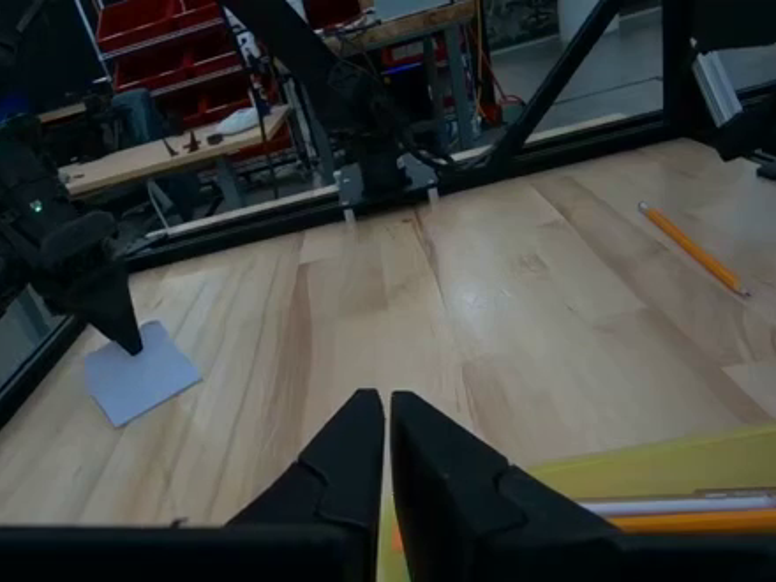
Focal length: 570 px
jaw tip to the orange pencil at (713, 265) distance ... 40.8 cm.
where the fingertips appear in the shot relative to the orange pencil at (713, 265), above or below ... Below.
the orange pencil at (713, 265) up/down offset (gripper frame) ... 4.6 cm down.
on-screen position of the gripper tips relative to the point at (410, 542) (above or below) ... Above.
